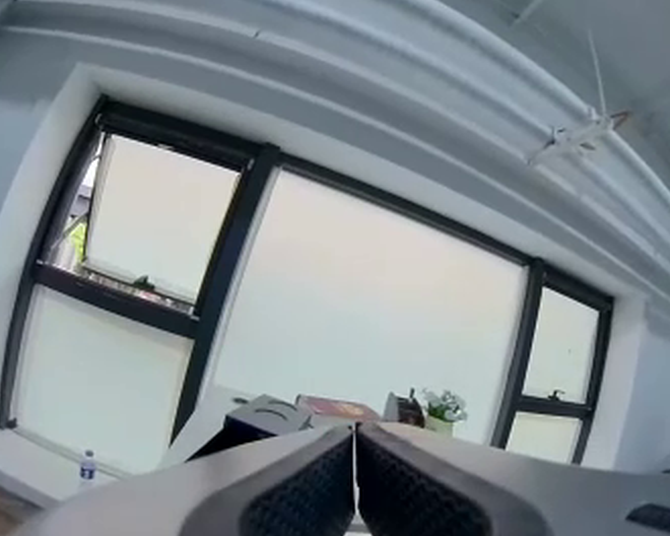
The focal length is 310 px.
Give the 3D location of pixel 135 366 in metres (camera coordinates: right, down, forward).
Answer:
(-0.892, 0.431, 1.200)

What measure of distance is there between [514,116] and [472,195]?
39.4 cm

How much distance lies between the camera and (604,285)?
1.658 meters

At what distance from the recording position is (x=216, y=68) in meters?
1.107

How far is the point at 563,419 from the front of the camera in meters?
1.682

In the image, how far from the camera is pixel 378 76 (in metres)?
1.043

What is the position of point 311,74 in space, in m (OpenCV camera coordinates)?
(-0.103, -0.812, 1.167)

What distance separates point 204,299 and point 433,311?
3.646 ft

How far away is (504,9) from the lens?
137.8 centimetres

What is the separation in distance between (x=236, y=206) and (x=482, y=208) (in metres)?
1.113

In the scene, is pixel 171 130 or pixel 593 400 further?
pixel 593 400

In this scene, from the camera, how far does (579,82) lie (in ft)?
4.905

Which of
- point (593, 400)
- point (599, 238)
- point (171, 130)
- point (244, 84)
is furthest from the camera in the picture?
point (593, 400)

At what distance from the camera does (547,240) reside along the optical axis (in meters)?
1.383

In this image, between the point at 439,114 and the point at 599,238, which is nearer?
the point at 439,114

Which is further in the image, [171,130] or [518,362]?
[518,362]

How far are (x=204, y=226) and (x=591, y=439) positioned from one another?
285.4 centimetres

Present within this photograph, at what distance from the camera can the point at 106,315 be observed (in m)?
1.194

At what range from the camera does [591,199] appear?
1240mm

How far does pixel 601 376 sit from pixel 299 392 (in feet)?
7.009

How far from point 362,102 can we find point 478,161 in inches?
23.58

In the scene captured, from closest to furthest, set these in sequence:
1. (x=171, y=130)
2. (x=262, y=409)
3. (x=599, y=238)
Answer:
(x=262, y=409)
(x=171, y=130)
(x=599, y=238)

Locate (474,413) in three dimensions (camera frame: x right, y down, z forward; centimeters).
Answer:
(78.2, 82.2, 153.3)
